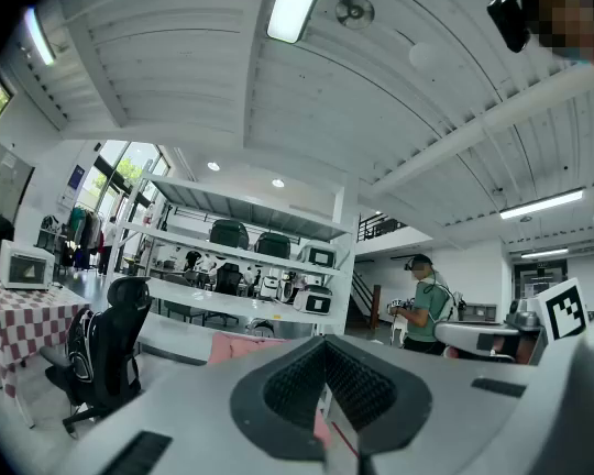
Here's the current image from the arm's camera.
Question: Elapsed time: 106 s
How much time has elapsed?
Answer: 106 seconds.

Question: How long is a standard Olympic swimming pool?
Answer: An Olympic swimming pool is 50 metres long.

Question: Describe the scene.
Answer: This is a wide fisheye view of a bright indoor workspace with a white beamed ceiling and long lights. A white shelving unit holding several appliances stands in the middle, with an office chair and a checkered table to the left. A person in a green shirt stands to the right, and a dark gripper fills the lower foreground.

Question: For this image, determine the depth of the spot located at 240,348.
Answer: 3.1 feet.

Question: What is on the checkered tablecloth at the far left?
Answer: It is a white microwave-like appliance.

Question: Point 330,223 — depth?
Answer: 4.7 feet.

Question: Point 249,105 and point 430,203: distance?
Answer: 9.4 feet.

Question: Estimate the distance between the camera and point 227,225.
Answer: 4.5 feet.

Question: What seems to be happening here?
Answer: A person in a green shirt and headgear seems to be working with handheld equipment, while a gripper is held over a light-coloured surface.

